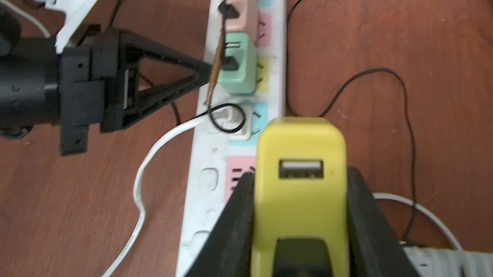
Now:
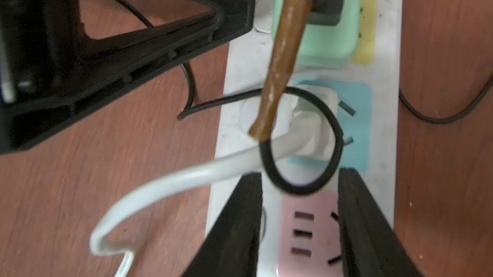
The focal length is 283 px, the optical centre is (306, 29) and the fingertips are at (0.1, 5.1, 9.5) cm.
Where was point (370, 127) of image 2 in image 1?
[267, 121]
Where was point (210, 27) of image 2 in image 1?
[193, 80]
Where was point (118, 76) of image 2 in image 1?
[157, 101]
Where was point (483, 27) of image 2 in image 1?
[330, 71]
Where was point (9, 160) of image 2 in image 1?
[60, 182]
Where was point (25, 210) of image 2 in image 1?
[70, 211]
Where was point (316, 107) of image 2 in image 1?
[237, 108]
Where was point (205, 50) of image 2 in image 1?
[190, 90]
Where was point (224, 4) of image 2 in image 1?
[199, 70]
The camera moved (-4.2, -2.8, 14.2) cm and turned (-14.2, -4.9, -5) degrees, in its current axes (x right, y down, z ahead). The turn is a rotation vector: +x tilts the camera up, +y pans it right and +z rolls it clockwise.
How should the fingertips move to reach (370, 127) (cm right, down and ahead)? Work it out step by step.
Match in image 1: (267, 121)
Lens distortion: small
Without the rotation = (267, 121) rotated by (14.2, 4.9, 5) degrees = (288, 45)
Shift in x = 288 − 370 = -82 px
Pixels from centre = 288 − 306 = -18 px
Depth = (focal length × move right − pixels from centre × move ahead) ÷ shift = (283 × (-4.2) − (-18) × 14.2) ÷ (-82) = (-1188.6 − (-255.6)) ÷ (-82) = -933 ÷ (-82) = 11.4 cm
Right of the camera ≈ 2.6 cm
Down from the camera ≈ 3.7 cm
From the fingertips = (right, down, depth) − fingertips = (2.6, 3.7, 11.4) − (0.1, 5.1, 9.5) = (2.5, -1.4, 1.9) cm
Between the fingers? no
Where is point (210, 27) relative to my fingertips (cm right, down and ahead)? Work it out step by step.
Match in image 1: (193, 80)
Lens distortion: small, but non-square pixels can throw off triangulation
Depth ≈ 10.8 cm
Right of the camera = (x − centre x) × depth ÷ focal length = (210 − 306) × 10.8 ÷ 283 = -3.7 cm
Down from the camera = (y − centre y) × depth ÷ focal length = (27 − 29) × 10.8 ÷ 283 = -0.1 cm
From the fingertips = (right, down, depth) − fingertips = (-3.7, -0.1, 10.8) − (0.1, 5.1, 9.5) = (-3.8, -5.2, 1.3) cm
Between the fingers? no
